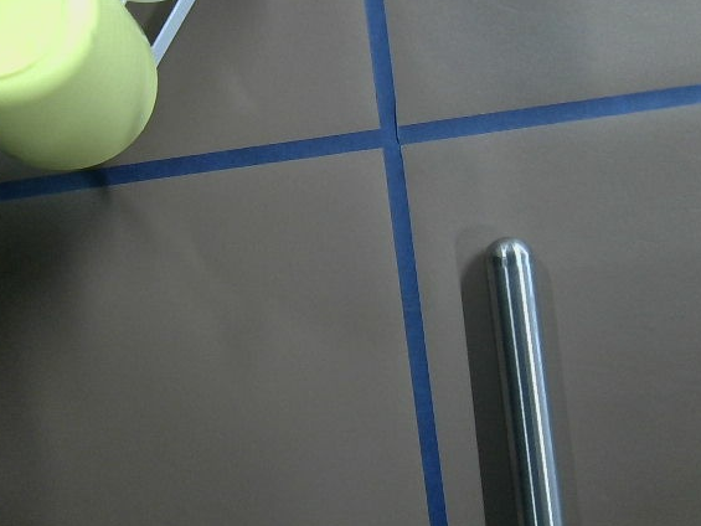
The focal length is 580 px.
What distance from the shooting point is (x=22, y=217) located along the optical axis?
31.0cm

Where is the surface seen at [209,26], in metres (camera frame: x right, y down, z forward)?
(-0.074, -0.123, 0.297)

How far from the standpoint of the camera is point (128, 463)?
0.32 meters

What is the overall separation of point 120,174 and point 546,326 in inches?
9.53

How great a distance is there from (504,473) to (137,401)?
0.21 meters

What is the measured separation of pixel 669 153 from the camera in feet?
0.98

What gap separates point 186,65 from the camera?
0.983ft

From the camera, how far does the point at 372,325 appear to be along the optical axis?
0.31 metres

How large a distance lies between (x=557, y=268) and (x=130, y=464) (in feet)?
0.85

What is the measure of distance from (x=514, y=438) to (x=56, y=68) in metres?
0.27

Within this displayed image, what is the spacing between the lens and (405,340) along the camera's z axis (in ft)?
1.03

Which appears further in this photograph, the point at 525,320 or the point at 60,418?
the point at 60,418

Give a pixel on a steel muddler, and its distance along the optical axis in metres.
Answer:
(525, 390), 0.299 metres

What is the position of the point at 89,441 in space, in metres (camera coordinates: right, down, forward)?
(-0.146, 0.100, 0.323)

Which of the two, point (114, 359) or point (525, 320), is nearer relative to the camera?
point (525, 320)

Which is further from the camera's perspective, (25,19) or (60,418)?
(60,418)

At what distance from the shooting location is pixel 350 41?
0.974 feet

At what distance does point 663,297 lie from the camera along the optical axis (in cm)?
30.8
